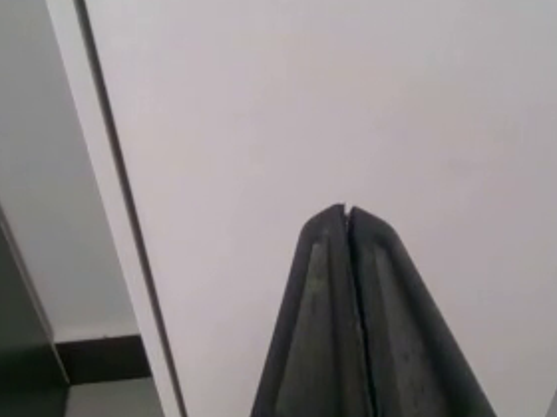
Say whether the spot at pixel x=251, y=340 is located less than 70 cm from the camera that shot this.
yes

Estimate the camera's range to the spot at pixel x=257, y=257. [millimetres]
347

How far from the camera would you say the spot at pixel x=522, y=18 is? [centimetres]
27.7

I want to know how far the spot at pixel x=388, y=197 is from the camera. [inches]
13.0

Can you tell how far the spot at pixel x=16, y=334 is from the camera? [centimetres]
67.1

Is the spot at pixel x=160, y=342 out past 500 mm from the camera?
no

